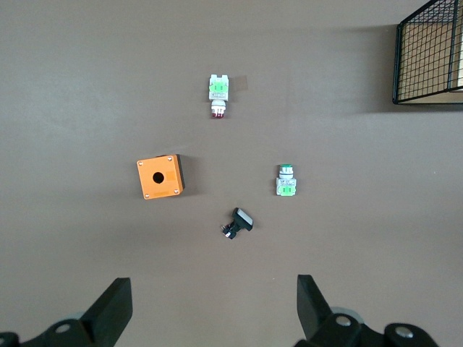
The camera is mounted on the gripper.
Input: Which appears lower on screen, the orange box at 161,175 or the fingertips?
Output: The fingertips.
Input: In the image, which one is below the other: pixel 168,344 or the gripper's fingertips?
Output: Pixel 168,344.
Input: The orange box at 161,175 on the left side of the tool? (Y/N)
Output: Y.
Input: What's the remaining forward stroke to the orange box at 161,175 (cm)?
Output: 37.9
